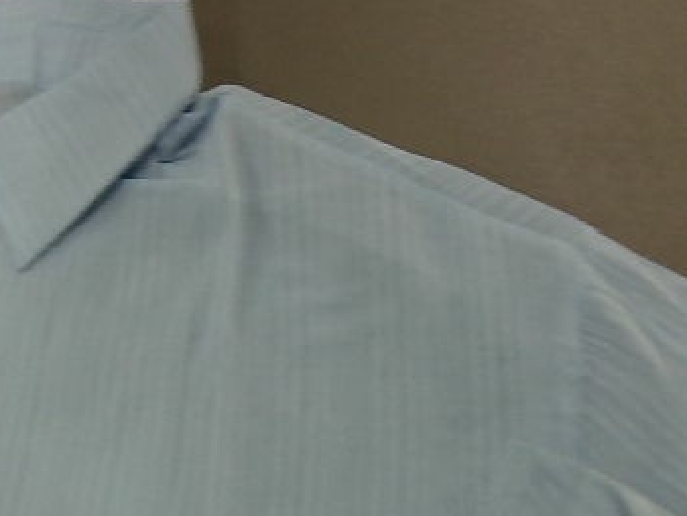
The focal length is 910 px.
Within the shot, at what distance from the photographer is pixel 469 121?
35.3cm

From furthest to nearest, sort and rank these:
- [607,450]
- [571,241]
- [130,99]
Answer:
[130,99]
[571,241]
[607,450]

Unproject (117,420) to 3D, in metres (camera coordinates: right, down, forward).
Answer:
(-0.083, 0.059, 0.324)

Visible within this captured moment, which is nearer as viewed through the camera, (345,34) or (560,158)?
(560,158)

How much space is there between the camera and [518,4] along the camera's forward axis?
368mm

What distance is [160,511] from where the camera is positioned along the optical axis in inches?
12.27

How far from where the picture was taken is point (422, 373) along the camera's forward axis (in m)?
0.321

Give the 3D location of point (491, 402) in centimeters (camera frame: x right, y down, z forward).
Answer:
(5.1, 5.0, 31.6)

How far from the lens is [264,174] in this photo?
35.3 cm

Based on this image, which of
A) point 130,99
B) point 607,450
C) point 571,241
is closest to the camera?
point 607,450

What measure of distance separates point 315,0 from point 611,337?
17.6 cm

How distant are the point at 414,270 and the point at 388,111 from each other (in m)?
0.065

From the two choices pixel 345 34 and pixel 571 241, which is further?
pixel 345 34

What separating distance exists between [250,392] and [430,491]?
0.235 feet

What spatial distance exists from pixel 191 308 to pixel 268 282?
0.100 feet

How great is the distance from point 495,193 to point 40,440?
19.0cm

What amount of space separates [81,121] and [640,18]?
22.0 centimetres

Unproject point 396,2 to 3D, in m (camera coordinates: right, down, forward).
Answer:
(0.020, -0.101, 0.373)

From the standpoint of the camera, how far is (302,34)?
37.2cm

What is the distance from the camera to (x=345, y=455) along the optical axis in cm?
31.4

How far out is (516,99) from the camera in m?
0.354

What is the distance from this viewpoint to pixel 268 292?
336mm

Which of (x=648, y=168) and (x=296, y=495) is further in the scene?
(x=648, y=168)
